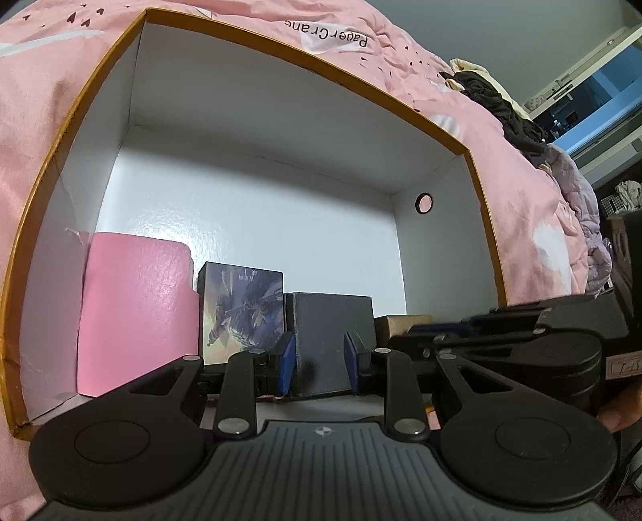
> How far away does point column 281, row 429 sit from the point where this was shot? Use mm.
around 60 millimeters
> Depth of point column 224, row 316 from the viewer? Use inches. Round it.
around 7 inches
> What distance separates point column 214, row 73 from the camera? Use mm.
around 151 millimeters
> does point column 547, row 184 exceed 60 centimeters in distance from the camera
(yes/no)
no
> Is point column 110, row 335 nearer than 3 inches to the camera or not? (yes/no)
no
